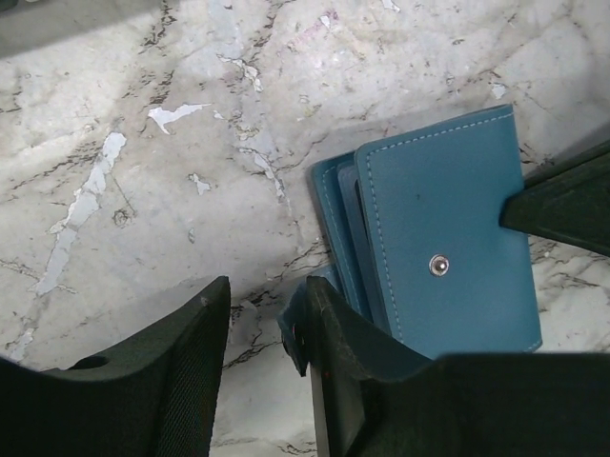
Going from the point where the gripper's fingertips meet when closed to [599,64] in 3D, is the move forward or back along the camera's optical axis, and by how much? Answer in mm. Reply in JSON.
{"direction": "forward", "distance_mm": 34}

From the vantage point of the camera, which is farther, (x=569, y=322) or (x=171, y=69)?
(x=569, y=322)

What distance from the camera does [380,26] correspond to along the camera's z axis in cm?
15.5

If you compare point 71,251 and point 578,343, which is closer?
point 71,251

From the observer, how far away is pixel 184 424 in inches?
3.07

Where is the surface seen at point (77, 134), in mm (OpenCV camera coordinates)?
(-77, -32, 136)

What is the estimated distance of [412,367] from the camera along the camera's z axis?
2.83 inches

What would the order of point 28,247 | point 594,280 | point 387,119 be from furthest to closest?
point 594,280
point 387,119
point 28,247

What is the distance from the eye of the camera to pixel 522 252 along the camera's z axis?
173 mm

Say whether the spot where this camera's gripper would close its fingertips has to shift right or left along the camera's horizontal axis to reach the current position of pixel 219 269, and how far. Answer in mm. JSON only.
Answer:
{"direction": "left", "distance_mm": 19}

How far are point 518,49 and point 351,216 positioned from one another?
0.324ft

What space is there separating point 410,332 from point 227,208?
0.084 metres

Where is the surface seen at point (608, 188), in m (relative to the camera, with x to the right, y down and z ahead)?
(0.109, -0.015, 0.152)

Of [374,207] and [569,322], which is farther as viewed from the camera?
[569,322]

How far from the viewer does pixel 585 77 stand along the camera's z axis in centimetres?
18.2

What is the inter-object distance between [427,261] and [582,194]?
62mm

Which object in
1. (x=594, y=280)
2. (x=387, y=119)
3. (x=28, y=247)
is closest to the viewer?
(x=28, y=247)

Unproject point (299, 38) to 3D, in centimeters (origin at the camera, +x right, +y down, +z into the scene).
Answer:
(-0.2, -6.8, 14.9)

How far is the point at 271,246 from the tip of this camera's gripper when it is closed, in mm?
18

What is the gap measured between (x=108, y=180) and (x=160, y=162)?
0.062ft

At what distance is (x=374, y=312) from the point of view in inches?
6.40

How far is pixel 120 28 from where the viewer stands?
0.133 m

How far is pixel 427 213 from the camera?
152 mm

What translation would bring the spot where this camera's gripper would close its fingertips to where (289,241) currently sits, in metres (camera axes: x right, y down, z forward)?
(0.007, -0.015, 0.013)

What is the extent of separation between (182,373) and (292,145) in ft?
0.321

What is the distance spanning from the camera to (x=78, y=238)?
5.58 inches

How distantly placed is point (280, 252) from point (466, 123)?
0.274 feet
